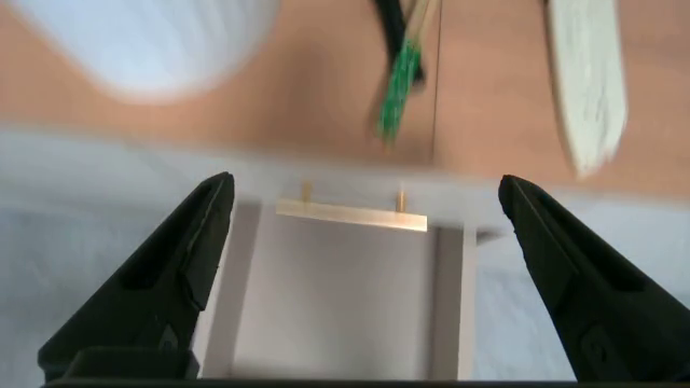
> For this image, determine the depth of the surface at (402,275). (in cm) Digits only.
60.6
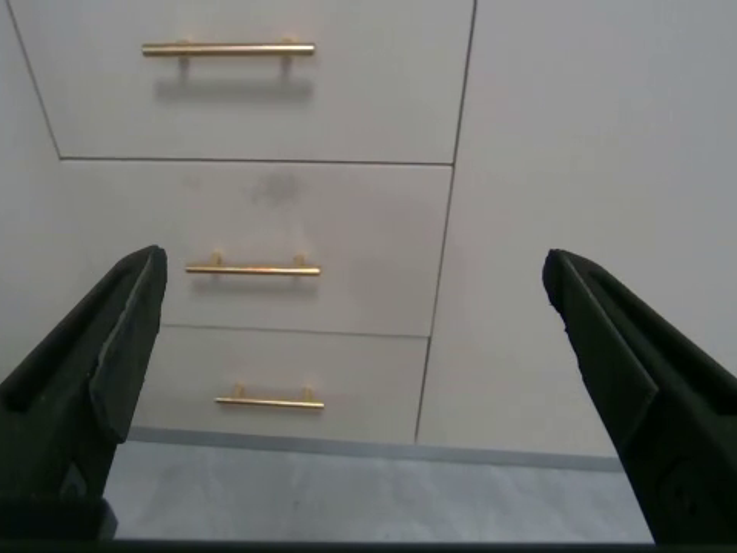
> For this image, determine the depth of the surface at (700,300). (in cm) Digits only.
56.8
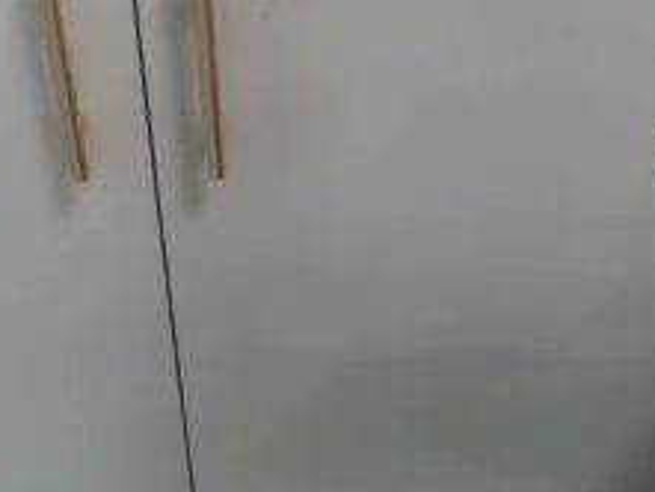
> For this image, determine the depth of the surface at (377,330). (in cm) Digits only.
69.0
